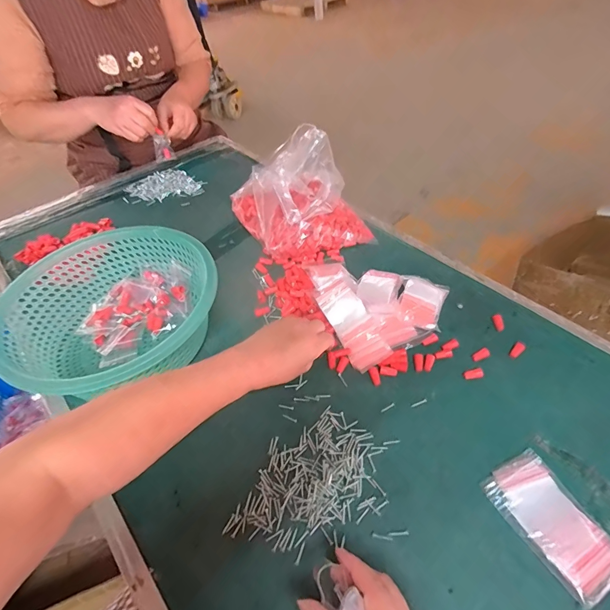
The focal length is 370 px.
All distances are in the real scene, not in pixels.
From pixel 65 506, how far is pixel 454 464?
365 mm

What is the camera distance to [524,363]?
48.3 centimetres

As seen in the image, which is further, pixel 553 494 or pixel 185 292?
pixel 185 292

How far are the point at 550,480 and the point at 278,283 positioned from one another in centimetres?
43.4

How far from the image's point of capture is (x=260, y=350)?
43.0 cm

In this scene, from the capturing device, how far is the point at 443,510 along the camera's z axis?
377mm

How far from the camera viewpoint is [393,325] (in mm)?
518

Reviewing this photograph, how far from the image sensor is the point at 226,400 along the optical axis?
0.41 m

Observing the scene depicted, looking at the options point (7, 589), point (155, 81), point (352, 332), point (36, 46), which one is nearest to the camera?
point (7, 589)

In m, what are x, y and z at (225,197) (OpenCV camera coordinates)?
(-0.177, -0.240, 0.821)

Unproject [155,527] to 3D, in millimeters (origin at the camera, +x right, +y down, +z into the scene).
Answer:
(-155, 230, 396)

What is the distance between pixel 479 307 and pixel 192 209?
0.62 m

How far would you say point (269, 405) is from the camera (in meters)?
0.47

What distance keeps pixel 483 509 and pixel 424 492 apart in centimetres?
5.7

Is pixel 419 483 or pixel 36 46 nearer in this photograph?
pixel 419 483

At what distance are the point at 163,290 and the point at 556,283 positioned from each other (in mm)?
964

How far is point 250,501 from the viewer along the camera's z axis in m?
0.40

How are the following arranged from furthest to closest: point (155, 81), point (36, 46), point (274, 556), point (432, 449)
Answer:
point (155, 81) > point (36, 46) > point (432, 449) > point (274, 556)

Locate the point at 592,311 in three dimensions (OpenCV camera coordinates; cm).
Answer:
(71.1, 1.4, 89.7)

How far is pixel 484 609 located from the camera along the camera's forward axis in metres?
0.33

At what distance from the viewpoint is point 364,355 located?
0.50m

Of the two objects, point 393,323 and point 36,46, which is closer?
point 393,323

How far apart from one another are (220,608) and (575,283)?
1014 millimetres
